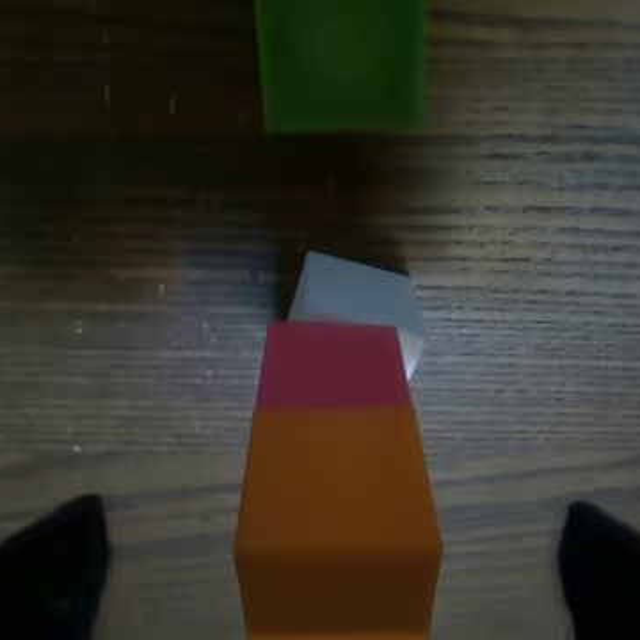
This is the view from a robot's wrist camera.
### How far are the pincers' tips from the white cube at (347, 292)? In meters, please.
0.05

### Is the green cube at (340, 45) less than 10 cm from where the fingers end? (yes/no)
Yes.

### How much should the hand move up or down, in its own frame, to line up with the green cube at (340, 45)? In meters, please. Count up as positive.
0.07

